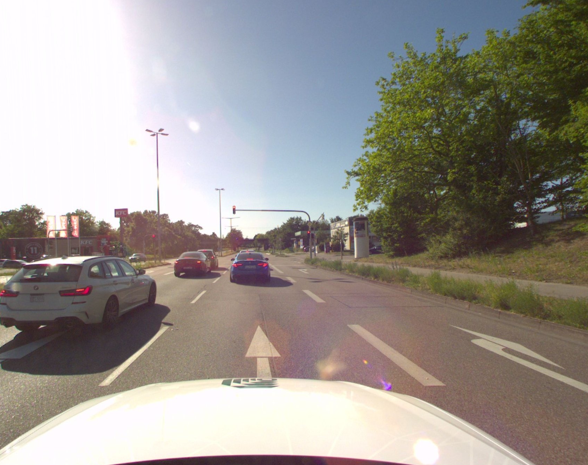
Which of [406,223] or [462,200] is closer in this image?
[462,200]

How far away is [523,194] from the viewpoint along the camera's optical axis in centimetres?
2075

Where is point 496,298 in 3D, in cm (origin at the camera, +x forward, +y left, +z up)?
(837, -446, -150)

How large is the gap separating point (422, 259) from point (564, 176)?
8.19 meters

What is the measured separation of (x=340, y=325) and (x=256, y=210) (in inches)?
1150

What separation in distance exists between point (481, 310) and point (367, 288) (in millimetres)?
5063

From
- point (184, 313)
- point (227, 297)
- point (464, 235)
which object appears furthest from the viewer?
point (464, 235)

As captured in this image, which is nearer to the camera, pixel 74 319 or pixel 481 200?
pixel 74 319

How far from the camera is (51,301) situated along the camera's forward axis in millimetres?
5055

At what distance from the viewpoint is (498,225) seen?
779 inches

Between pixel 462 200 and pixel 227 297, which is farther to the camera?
pixel 462 200

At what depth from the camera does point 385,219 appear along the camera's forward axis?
2637 centimetres

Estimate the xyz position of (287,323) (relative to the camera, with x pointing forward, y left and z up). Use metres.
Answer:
(6.91, 0.18, -1.85)

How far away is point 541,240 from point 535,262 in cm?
274

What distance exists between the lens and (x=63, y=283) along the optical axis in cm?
510

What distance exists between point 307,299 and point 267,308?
1.91 metres

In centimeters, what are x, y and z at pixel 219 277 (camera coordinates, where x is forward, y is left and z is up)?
(1819, 423, -244)

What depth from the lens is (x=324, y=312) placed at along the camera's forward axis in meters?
8.29

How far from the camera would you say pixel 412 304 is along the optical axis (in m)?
9.69

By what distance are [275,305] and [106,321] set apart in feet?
14.5

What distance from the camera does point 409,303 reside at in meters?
9.92

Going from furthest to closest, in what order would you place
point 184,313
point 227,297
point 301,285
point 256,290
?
point 301,285 > point 256,290 > point 227,297 > point 184,313

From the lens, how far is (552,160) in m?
17.3
